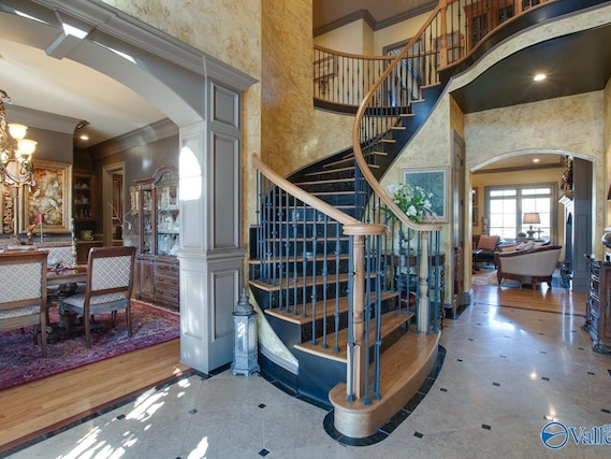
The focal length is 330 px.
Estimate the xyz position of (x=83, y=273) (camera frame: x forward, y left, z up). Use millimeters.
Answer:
(3437, 2326, -461)

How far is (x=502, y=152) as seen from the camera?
17.0 ft

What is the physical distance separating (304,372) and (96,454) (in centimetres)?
129

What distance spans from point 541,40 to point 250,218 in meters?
3.50

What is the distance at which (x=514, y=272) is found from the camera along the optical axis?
21.4ft

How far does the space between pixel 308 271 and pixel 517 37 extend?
11.1ft

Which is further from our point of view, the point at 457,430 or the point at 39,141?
the point at 39,141

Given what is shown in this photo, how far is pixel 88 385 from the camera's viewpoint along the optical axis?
101 inches

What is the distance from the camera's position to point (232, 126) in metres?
2.98

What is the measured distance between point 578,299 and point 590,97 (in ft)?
10.3

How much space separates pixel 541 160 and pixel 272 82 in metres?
8.94

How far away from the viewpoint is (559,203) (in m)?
9.83

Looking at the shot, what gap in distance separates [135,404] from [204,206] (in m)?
1.51

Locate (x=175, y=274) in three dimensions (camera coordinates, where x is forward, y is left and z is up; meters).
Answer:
(4.76, 1.88, -0.65)

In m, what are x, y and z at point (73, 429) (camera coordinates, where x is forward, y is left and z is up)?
(2.00, 1.41, -1.21)

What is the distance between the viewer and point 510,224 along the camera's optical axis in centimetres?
1074

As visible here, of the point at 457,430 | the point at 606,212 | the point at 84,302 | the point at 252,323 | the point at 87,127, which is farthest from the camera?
the point at 87,127

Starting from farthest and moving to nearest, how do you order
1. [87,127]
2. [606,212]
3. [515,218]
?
[515,218] > [87,127] > [606,212]

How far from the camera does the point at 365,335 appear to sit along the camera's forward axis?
2.07 m

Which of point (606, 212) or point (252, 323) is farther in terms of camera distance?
point (606, 212)

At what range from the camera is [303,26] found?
4606mm

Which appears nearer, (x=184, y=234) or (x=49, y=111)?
(x=184, y=234)

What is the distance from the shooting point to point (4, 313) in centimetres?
288
